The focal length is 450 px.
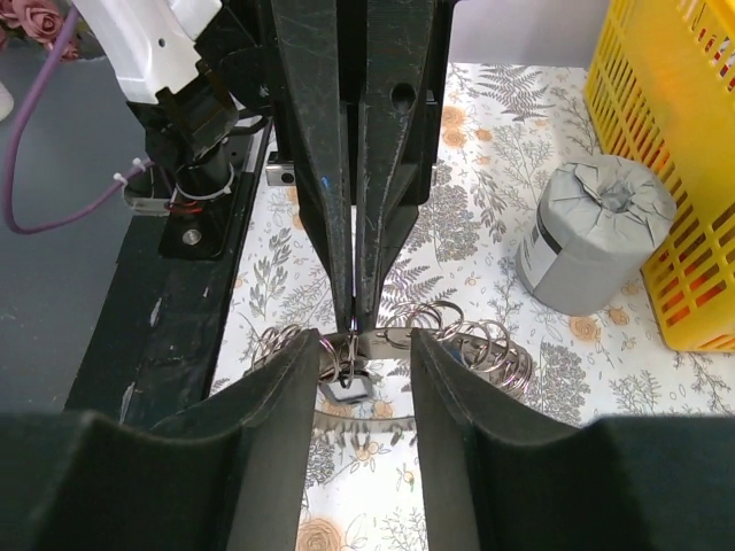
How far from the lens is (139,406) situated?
397 mm

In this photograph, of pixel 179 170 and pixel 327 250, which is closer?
pixel 327 250

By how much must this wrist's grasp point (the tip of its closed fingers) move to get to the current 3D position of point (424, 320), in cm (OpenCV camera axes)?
(5.6, 2.0, 29.1)

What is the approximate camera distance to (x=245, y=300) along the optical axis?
17.77 inches

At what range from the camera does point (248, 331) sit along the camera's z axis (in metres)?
0.434

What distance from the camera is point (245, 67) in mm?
275

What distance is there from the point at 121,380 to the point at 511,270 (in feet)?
1.291

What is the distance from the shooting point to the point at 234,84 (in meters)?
0.287

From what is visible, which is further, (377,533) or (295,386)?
(377,533)

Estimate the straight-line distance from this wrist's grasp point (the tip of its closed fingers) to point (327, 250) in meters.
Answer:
0.039

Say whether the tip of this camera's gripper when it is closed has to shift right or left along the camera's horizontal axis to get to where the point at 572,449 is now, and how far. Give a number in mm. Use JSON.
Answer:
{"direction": "right", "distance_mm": 19}

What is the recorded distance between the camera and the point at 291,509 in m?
0.094

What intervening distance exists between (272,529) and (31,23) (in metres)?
0.781

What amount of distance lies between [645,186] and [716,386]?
0.649 feet

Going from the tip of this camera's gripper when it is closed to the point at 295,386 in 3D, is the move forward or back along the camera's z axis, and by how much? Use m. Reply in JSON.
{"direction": "back", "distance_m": 0.049}

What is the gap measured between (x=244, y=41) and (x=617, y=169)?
318 mm

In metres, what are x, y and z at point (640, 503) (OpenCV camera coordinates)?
(0.018, 0.015, 0.030)

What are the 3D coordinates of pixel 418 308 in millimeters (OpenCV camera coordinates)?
(50, 27, 446)

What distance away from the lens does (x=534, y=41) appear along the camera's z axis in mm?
683

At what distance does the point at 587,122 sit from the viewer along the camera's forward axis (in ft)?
1.928

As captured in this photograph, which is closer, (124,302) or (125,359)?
(125,359)

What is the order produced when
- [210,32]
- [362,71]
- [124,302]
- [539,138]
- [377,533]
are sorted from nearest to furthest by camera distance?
[362,71] < [210,32] < [377,533] < [124,302] < [539,138]

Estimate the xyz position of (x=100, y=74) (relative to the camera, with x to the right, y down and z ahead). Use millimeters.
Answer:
(-384, -297, 641)

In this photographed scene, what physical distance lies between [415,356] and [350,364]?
4.0 cm

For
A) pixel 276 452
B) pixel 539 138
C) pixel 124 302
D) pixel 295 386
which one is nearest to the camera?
pixel 276 452

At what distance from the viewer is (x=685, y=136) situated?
1.252 ft

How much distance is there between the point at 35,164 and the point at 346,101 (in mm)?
565
